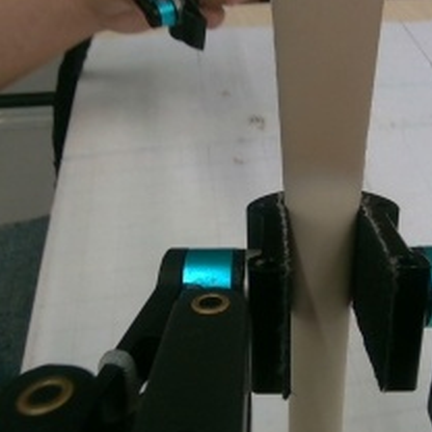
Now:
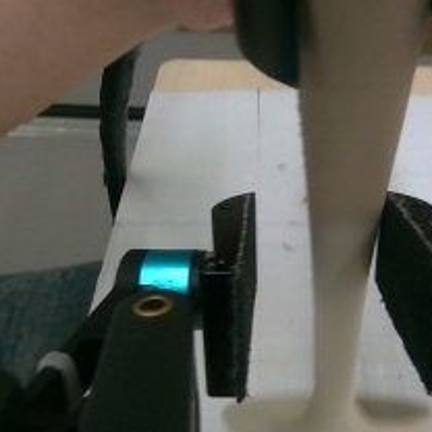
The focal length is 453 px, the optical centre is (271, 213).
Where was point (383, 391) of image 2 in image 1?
hidden
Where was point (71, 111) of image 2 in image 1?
[7, 100]
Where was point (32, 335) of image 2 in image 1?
out of view
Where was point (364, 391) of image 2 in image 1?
hidden
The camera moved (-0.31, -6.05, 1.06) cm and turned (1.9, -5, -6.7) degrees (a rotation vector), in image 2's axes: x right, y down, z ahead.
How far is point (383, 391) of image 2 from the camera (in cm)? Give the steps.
Match in image 1: hidden, so can't triangulate
Depth ≈ 29.8 cm
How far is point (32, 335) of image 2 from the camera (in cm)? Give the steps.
Match in image 1: out of view, so can't triangulate
Depth ≈ 38.1 cm
